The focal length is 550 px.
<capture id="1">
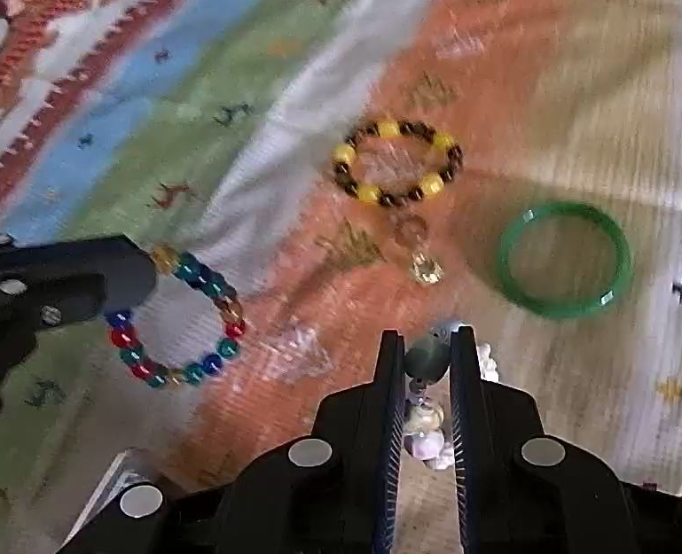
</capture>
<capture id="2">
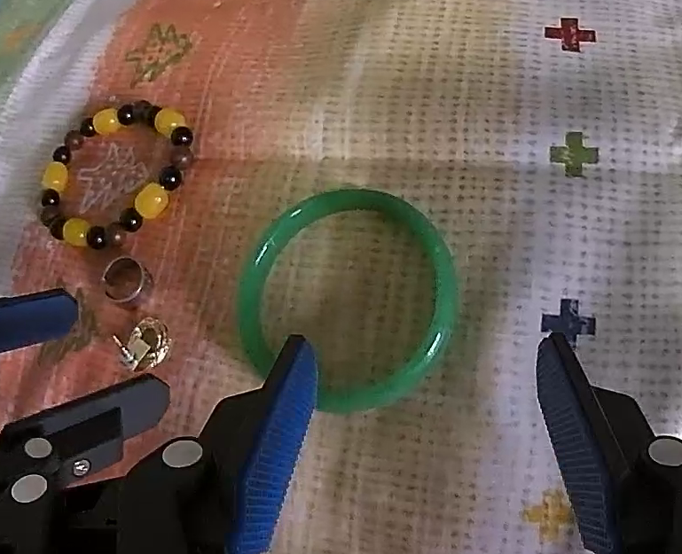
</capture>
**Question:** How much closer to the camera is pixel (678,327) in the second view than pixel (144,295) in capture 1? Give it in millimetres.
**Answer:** 25mm.

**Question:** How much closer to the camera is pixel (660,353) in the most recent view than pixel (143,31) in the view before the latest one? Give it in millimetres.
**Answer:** 375mm.

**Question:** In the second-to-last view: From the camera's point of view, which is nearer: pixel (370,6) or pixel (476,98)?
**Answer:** Pixel (476,98).

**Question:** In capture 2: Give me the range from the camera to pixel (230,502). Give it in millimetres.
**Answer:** 78mm.

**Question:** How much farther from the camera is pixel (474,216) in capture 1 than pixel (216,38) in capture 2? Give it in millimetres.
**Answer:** 75mm.

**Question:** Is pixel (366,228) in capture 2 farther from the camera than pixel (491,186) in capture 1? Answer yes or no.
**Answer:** No.

